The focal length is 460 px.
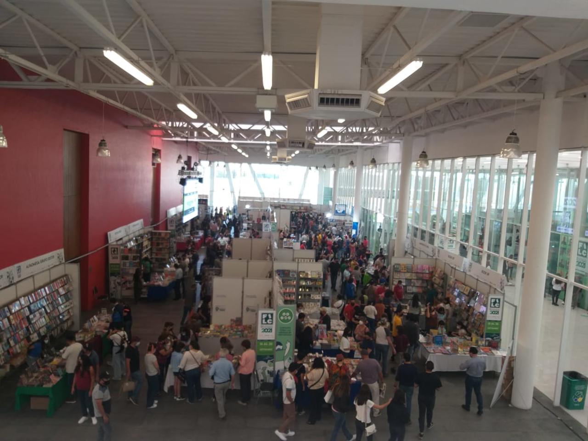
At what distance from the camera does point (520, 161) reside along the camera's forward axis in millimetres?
11133

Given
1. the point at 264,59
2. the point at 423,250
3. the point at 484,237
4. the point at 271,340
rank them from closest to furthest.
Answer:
1. the point at 264,59
2. the point at 271,340
3. the point at 484,237
4. the point at 423,250

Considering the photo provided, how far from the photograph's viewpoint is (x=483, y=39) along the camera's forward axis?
7086 millimetres

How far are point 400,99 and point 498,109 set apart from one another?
3765 millimetres

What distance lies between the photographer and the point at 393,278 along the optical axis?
47.3ft

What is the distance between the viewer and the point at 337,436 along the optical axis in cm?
710

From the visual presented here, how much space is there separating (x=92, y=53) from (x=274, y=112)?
364 inches

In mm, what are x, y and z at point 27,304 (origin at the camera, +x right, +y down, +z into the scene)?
(-5472, 1720, 9383)

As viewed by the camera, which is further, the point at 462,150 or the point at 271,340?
the point at 462,150

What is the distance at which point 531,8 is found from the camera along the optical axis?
7.34 ft

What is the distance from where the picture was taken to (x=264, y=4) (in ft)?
17.0

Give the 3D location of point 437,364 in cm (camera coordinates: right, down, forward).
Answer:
(294, 295, 941)

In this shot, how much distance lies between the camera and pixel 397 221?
663 inches

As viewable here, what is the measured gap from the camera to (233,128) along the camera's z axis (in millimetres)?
20656

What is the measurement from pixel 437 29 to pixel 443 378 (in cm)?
692

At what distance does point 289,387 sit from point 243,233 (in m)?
16.3

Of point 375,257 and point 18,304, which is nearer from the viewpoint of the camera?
point 18,304

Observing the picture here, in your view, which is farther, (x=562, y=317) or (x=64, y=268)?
(x=64, y=268)

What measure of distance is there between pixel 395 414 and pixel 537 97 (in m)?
5.65

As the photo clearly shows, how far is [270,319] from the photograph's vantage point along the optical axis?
8.12 metres

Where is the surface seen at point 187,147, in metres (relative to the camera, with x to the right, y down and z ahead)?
(-6.07, -4.14, 25.98)

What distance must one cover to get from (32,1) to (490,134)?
10.8 meters

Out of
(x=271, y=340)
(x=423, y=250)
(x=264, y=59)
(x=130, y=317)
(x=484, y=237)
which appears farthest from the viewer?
(x=423, y=250)
